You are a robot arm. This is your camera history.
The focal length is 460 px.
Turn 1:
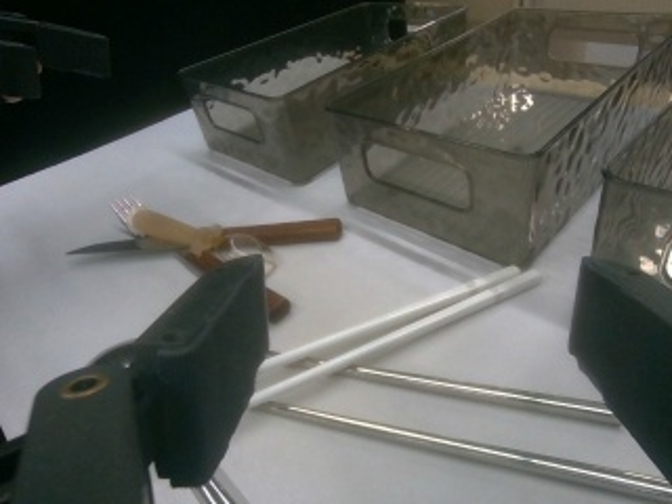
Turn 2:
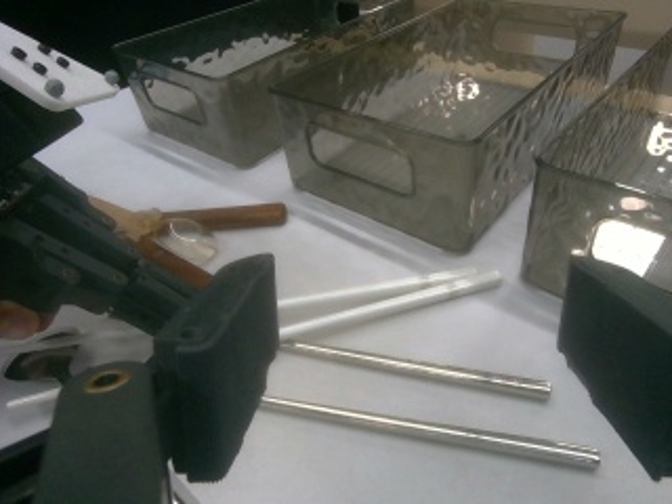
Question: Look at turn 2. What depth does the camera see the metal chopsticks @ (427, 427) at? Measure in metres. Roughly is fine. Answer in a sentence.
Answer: The camera is separated from the metal chopsticks @ (427, 427) by 0.19 m.

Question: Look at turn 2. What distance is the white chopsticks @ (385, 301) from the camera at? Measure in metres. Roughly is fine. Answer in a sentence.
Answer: Looking through the camera, the white chopsticks @ (385, 301) are about 0.25 m away.

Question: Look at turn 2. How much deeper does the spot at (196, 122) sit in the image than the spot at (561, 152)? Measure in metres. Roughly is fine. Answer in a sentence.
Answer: The depth gap between the spot at (561, 152) and the farther spot at (196, 122) is 0.16 m.

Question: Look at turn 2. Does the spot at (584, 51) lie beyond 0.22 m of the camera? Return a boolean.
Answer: True

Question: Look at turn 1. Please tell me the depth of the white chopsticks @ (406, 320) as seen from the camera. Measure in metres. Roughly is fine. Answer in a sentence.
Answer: The distance between the lens and the white chopsticks @ (406, 320) is 0.25 m.

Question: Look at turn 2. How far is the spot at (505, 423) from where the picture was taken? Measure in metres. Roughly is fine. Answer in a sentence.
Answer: The image puts the spot at (505, 423) at a depth of 0.19 m.

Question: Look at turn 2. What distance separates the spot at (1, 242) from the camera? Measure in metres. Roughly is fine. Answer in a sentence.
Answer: The z-distance from the camera to the spot at (1, 242) is 0.18 m.

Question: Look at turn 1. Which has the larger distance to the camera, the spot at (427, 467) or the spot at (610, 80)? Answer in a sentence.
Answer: As for the spot at (427, 467) and the spot at (610, 80), the farther away is the spot at (610, 80).

